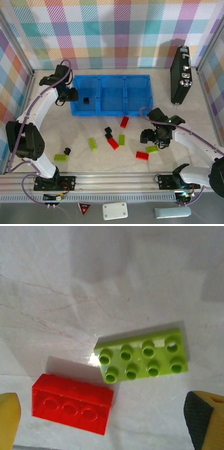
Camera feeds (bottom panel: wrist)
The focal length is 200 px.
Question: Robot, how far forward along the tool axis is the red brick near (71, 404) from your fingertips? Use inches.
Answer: 2.1 inches.

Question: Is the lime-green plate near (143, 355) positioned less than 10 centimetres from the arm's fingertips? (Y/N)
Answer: Y.

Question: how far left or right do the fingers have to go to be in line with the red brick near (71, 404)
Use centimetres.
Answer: Left: 2.4 centimetres.

